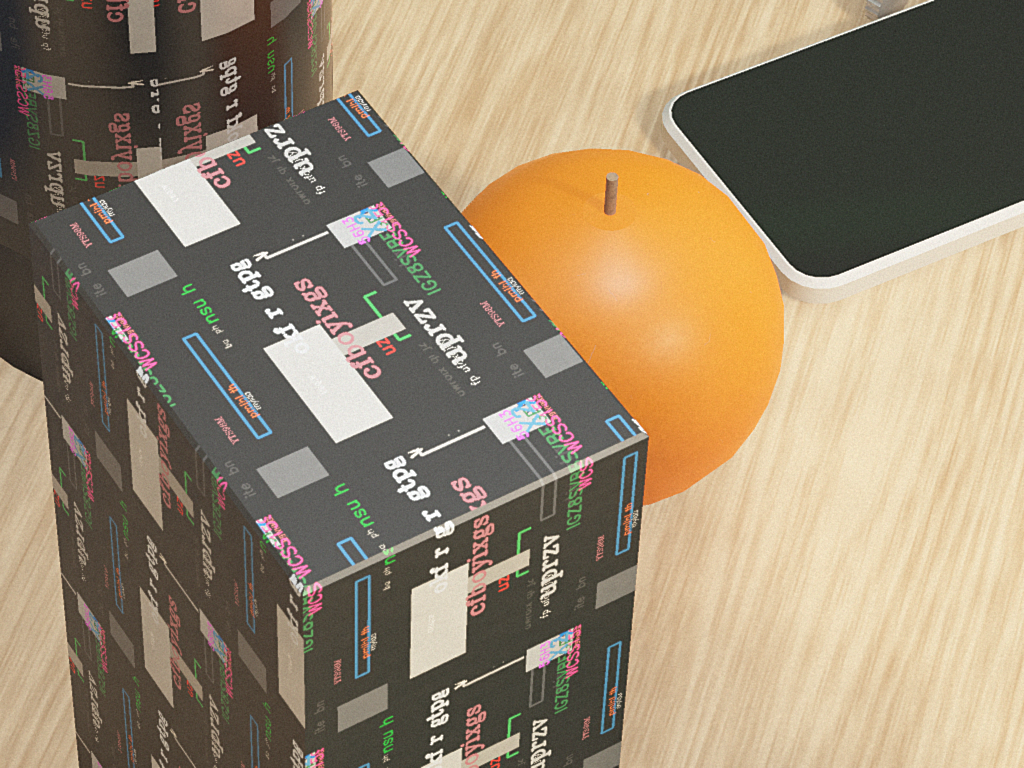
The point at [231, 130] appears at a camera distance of 78.7 centimeters.
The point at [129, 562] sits 67.4 centimeters from the camera.
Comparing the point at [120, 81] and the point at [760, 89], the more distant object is the point at [760, 89].
